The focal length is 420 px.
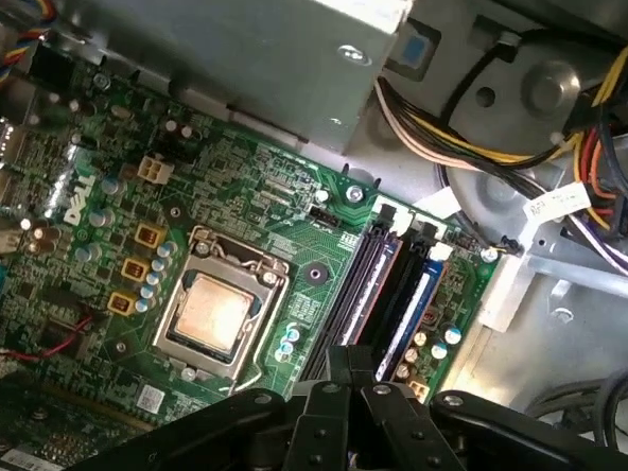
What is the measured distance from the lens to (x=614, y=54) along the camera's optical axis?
0.658 ft

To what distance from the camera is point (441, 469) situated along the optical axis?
7.7cm

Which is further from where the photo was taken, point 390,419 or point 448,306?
point 448,306

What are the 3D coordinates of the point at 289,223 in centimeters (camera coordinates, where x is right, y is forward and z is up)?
(-1.2, 20.5, 0.6)

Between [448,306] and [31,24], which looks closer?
[31,24]

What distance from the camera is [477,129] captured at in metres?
0.210

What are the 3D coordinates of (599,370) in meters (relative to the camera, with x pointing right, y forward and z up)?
(0.158, 0.226, -0.075)

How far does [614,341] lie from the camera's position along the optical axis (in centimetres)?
22.5

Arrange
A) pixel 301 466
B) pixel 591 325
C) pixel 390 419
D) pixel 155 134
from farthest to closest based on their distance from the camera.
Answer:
pixel 591 325 → pixel 155 134 → pixel 390 419 → pixel 301 466

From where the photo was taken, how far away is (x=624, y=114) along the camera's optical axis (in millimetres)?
146

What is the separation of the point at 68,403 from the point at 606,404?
10.39 inches

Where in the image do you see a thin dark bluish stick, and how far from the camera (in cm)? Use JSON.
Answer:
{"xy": [365, 277], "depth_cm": 20.0}

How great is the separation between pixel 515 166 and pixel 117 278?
7.97 inches

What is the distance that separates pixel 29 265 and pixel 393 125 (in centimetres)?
19.1

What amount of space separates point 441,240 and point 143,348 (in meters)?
0.159

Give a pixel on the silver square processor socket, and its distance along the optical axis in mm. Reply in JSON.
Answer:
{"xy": [217, 313], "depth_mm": 204}

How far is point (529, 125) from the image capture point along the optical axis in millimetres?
210

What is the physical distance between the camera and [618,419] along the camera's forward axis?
8.92 inches

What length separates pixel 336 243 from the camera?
20.6 cm
